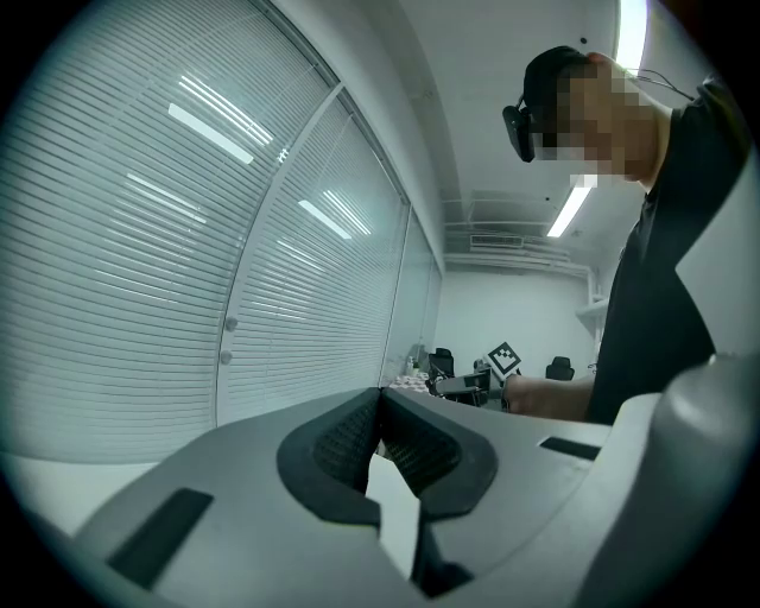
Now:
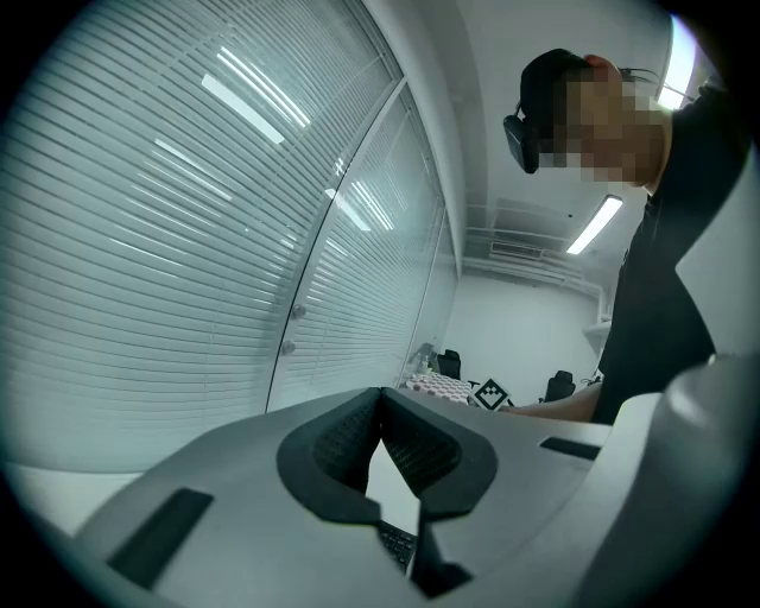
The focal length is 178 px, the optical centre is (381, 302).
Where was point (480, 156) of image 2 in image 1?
[447, 150]
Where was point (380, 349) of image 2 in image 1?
[345, 354]
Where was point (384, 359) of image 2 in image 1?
[352, 363]
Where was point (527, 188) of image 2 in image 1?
[500, 177]
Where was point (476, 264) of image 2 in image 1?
[459, 259]
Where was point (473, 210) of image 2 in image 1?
[448, 206]
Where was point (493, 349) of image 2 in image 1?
[485, 343]
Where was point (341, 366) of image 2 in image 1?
[295, 373]
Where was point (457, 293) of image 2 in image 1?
[443, 291]
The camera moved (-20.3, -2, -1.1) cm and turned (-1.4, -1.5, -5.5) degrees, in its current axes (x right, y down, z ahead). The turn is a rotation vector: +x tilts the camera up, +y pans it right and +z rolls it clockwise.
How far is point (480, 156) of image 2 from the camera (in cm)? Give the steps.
In image 1: (447, 150)
Lens distortion: too large to triangulate
Estimated depth ≈ 183.3 cm
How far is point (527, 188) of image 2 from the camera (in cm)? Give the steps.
In image 1: (500, 177)
Lens distortion: too large to triangulate
Estimated depth ≈ 195.7 cm
